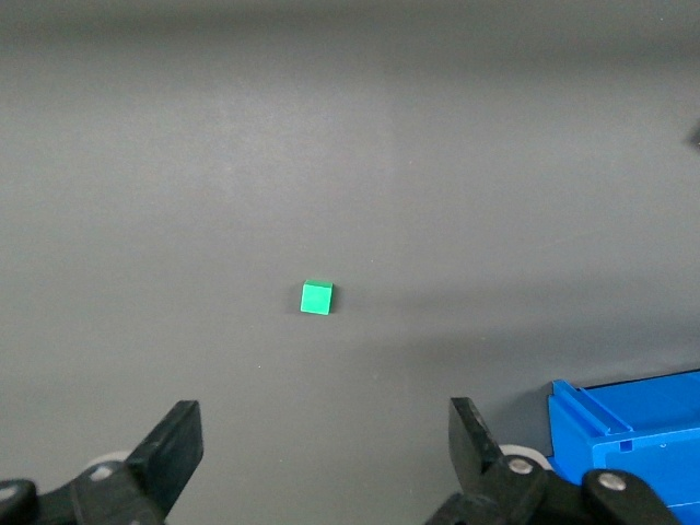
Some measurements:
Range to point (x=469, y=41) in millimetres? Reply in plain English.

Somewhere near 526 mm.

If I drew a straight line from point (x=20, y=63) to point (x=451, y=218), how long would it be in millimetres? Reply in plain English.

I'd say 576 mm.

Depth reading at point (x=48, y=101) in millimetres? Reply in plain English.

Depth: 532 mm.

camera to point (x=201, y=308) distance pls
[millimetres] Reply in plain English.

Approximately 571 mm.

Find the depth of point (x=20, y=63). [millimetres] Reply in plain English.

Point (x=20, y=63) sits about 525 mm away.

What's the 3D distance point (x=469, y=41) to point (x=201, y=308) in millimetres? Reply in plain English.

About 489 mm apart.

